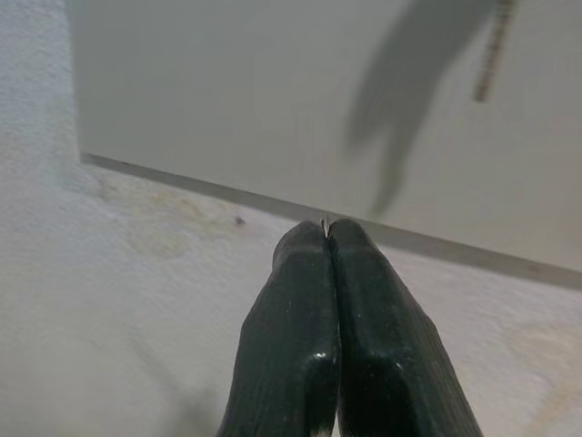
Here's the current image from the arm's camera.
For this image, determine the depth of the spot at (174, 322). 23.8 cm
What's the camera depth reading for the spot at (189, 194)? 19.5 cm
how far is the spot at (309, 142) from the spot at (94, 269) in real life 17.3 cm
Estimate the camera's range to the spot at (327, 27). 14.1 cm
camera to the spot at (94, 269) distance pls 24.1 cm
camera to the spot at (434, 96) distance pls 14.0 cm
